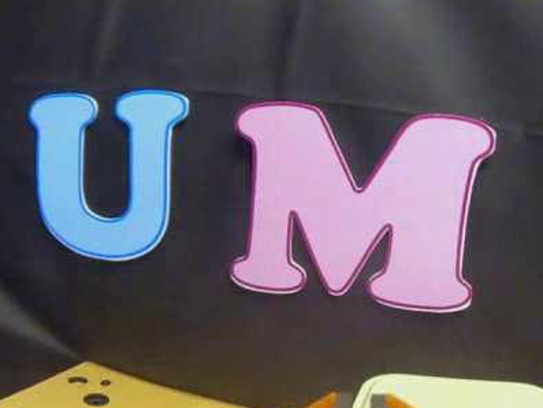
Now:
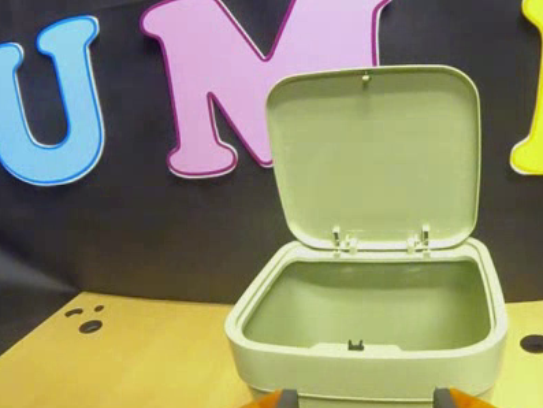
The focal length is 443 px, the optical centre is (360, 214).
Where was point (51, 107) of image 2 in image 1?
[115, 178]
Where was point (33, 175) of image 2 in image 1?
[74, 241]
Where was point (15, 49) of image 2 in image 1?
[89, 104]
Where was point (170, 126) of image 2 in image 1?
[242, 234]
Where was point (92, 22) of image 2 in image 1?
[182, 102]
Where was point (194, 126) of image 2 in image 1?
[268, 240]
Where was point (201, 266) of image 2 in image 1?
[234, 370]
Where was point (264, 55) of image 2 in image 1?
[358, 186]
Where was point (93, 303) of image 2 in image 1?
[100, 376]
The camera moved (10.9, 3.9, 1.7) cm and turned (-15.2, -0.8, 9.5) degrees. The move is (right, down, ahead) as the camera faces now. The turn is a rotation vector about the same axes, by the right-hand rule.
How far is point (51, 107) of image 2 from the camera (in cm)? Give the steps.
Match in image 1: (115, 178)
Lens distortion: too large to triangulate
Depth by eye ≈ 56.8 cm
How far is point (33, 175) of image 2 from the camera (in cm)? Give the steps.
Match in image 1: (74, 241)
Lens distortion: too large to triangulate
Depth by eye ≈ 61.8 cm
